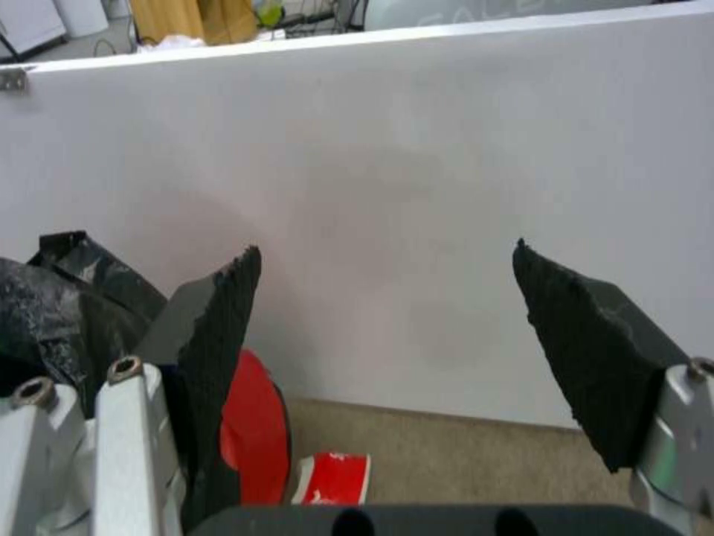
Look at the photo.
I'd like to know which is nearer the camera: the spot at (117, 406) or the spot at (678, 204). Answer in JSON.
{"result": "spot at (117, 406)"}
How much more remote from the camera is the spot at (508, 486) than the spot at (224, 53) (centimeters)? Answer in JSON.
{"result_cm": 14.5}
please estimate depth for the spot at (307, 138)
In centimeters, please. Answer in JSON.
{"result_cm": 37.4}
Is the spot at (615, 450) nearer the camera than the spot at (210, 172) is? Answer in JSON.
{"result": true}
